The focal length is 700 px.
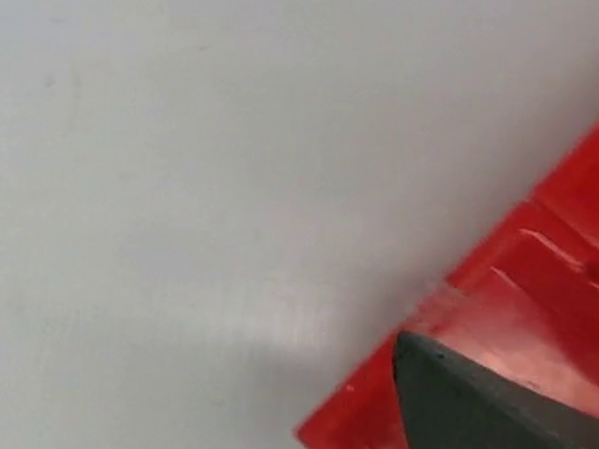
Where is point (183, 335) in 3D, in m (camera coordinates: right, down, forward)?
(-0.058, 0.055, 0.339)

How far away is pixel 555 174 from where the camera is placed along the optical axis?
0.259 metres

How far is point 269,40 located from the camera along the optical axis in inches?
14.14

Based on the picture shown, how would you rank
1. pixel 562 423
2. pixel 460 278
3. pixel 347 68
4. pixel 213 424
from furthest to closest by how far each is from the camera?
1. pixel 347 68
2. pixel 213 424
3. pixel 460 278
4. pixel 562 423

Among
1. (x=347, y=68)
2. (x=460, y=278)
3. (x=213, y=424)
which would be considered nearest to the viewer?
(x=460, y=278)

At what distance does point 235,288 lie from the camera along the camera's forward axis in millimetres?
341

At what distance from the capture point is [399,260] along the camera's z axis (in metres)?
0.337

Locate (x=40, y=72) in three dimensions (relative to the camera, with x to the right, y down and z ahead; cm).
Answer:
(-14.0, -8.2, 36.6)

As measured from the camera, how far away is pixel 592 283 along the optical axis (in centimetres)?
25.5

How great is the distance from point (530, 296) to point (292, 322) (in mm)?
106

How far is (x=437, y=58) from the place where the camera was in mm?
351

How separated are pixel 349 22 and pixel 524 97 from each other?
0.090 metres

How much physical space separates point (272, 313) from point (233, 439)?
0.208 ft

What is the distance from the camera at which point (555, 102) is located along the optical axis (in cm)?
34.4

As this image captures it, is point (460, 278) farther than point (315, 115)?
No

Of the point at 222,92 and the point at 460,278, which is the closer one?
the point at 460,278

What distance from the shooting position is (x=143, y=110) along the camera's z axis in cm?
35.8

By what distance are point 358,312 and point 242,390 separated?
2.64 inches

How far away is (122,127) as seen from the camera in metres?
0.358

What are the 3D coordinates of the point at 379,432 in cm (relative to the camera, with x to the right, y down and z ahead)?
(2.9, 7.6, 25.6)

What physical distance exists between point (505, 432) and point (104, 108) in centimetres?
30.5

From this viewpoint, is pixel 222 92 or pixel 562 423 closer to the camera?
pixel 562 423

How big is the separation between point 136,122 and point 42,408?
15.6cm
